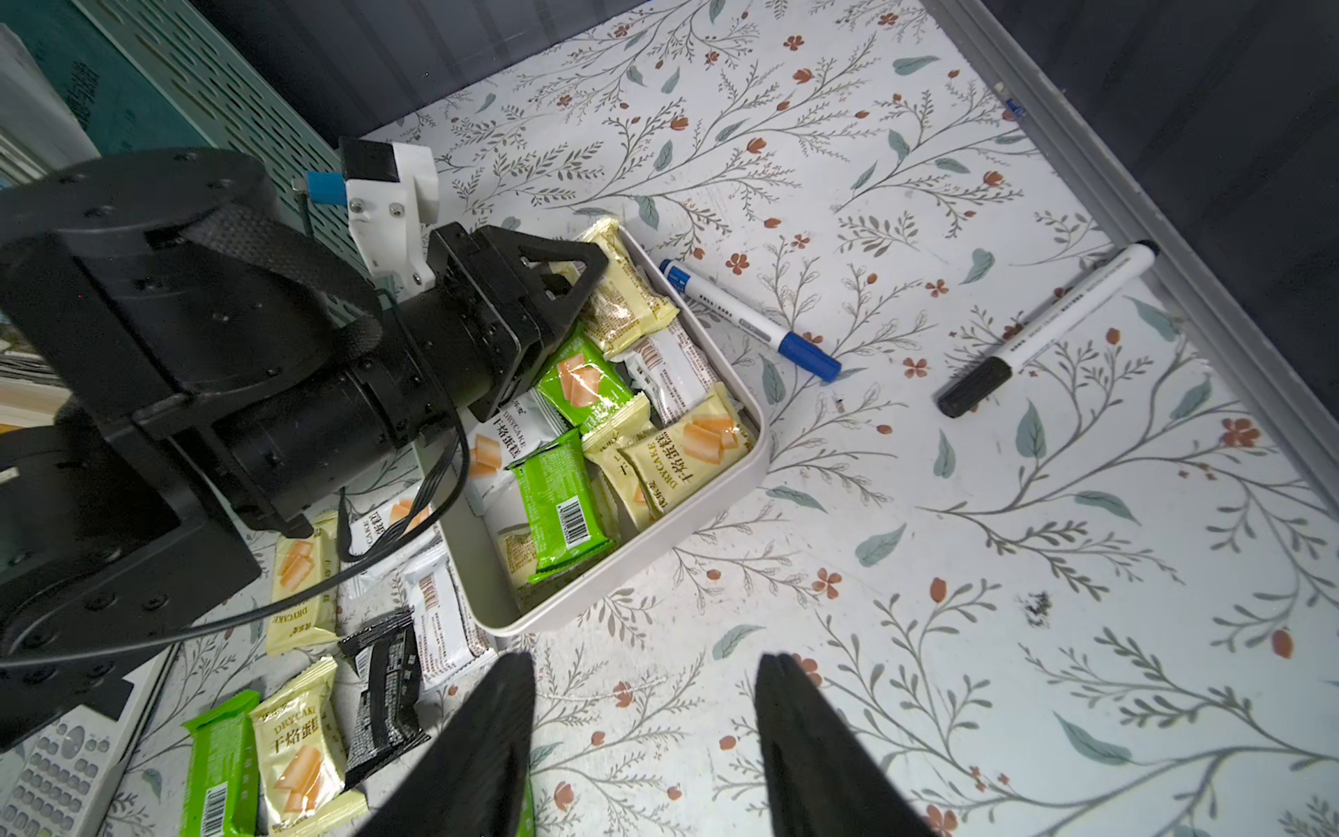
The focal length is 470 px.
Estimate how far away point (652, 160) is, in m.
0.402
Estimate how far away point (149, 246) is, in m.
0.131
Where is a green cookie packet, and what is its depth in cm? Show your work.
Pixel: (583, 388)
Edges: (554, 406), (607, 361)
Size in pixels = sqrt((607 - 554)^2 + (406 - 361)^2) = 70 px
Physical size ≈ 4.5 cm
Distance = focal length * physical size / size in pixels = 470 * 4.5 / 70 = 30.2 cm
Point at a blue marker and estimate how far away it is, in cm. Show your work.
Pixel: (694, 286)
Edges: (660, 265), (837, 375)
Size in pixels = sqrt((837 - 660)^2 + (375 - 265)^2) = 208 px
Physical size ≈ 14.2 cm
Distance = focal length * physical size / size in pixels = 470 * 14.2 / 208 = 32.1 cm
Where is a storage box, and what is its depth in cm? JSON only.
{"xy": [485, 582], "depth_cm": 27.8}
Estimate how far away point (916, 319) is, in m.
0.299
